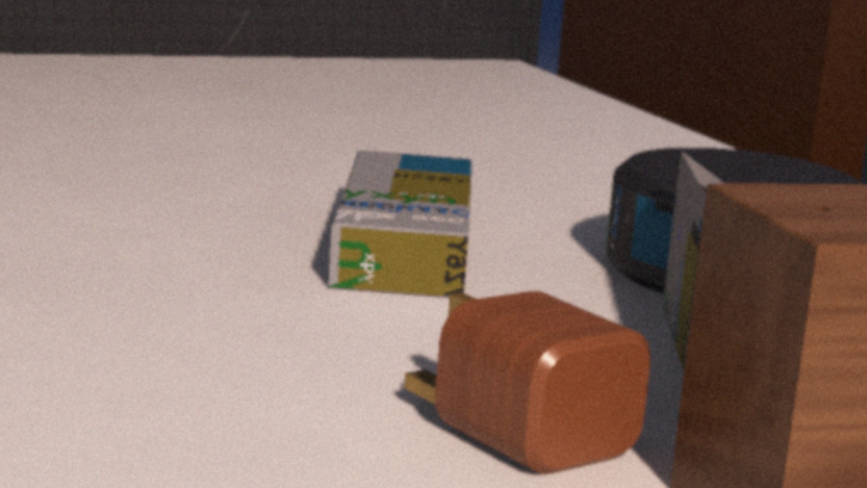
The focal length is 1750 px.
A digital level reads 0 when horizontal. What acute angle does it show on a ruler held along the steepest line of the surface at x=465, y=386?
90 deg
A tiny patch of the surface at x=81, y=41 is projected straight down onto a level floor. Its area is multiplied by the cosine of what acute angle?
90 deg
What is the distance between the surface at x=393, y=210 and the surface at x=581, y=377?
16 centimeters
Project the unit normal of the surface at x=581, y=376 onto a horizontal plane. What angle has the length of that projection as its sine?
90 deg
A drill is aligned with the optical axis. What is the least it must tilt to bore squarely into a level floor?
75 deg
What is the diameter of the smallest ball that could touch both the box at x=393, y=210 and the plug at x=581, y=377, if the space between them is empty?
8 centimeters
